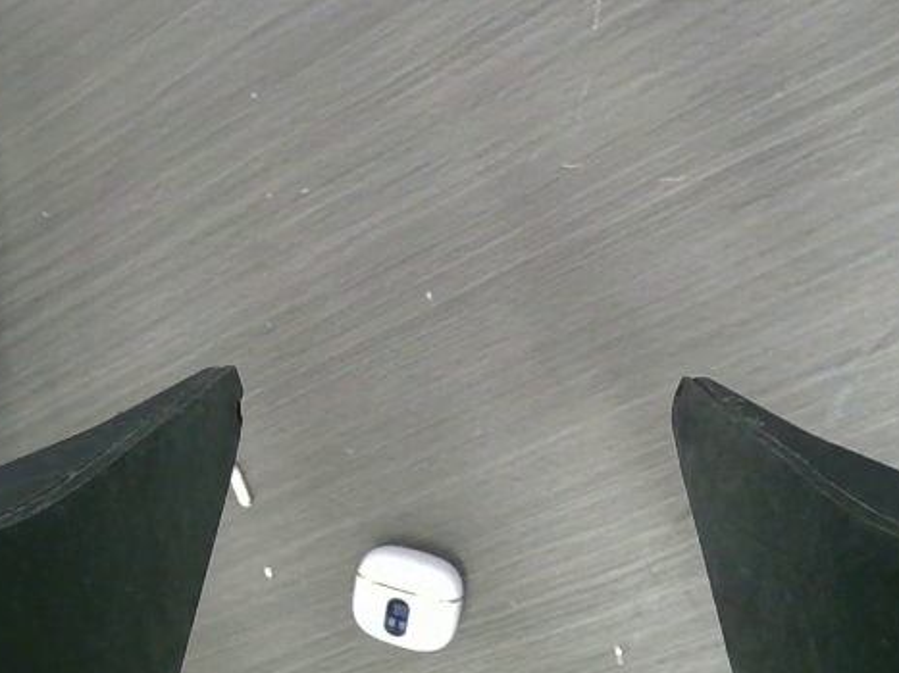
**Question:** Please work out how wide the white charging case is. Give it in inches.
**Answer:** 2.1 inches

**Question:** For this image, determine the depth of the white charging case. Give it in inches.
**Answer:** 14.0 inches

